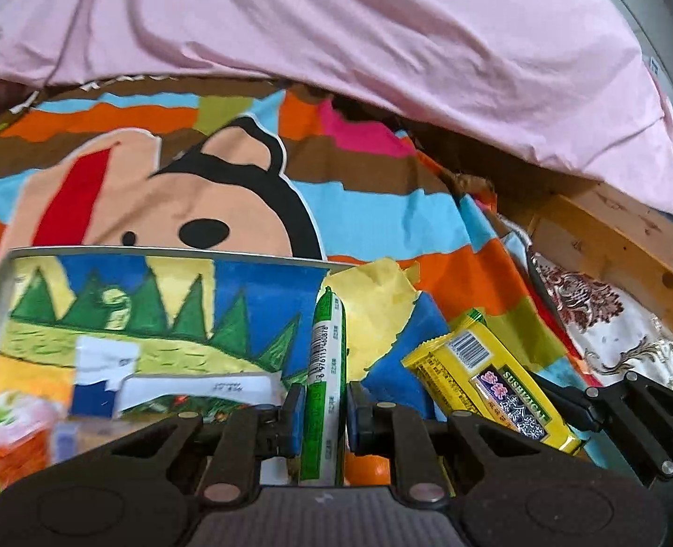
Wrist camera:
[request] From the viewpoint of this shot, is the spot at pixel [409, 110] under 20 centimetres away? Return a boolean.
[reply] False
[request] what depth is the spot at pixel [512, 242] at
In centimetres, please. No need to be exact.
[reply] Maybe 46 centimetres.
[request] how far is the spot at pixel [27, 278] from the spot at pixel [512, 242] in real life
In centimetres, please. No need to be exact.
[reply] Looks like 56 centimetres.
